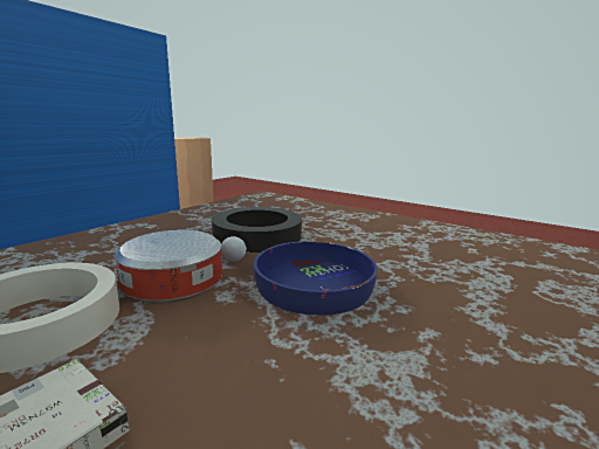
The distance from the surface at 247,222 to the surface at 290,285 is 18 cm.
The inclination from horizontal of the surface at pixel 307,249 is 85°.
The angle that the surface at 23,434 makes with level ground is 0°.
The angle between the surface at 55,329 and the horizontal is 90°.
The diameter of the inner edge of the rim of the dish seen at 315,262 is 10 cm.
